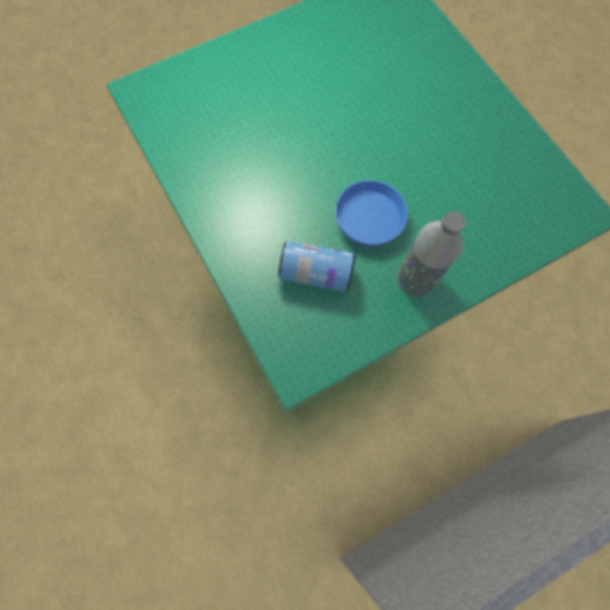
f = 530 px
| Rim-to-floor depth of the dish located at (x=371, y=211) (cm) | 2.5 |
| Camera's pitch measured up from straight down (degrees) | 19 |
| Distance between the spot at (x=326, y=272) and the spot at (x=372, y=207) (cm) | 18.6 |
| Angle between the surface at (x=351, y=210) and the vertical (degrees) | 89 |
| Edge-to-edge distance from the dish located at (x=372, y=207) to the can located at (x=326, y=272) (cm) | 3.0 |
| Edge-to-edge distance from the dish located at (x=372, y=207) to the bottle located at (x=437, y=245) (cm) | 4.2 |
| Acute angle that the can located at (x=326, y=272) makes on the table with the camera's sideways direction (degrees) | 11 |
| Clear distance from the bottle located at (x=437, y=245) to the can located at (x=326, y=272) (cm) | 7.9 |
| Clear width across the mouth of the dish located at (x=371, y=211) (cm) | 12.4 |
